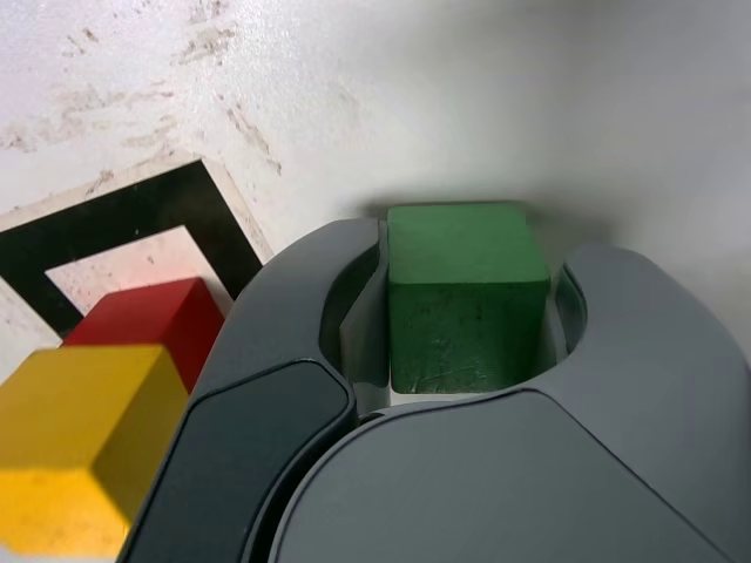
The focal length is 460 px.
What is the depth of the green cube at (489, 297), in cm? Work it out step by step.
True size ≈ 3.5 cm
Edges: (388, 300), (547, 296)
Size in pixels = √((547 − 388)² + (300 − 296)²) = 159 px
Depth = focal length × true size / size in pixels = 460 × 3.5 / 159 = 10.1 cm
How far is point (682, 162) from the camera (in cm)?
13.0
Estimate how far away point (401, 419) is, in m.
0.064
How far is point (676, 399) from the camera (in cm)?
6.3
